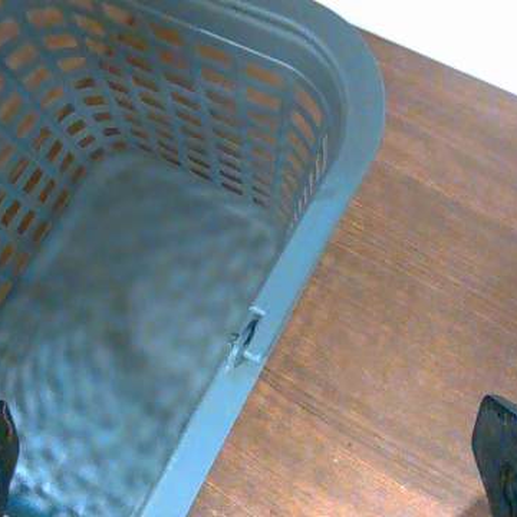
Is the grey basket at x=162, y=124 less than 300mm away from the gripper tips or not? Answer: No.
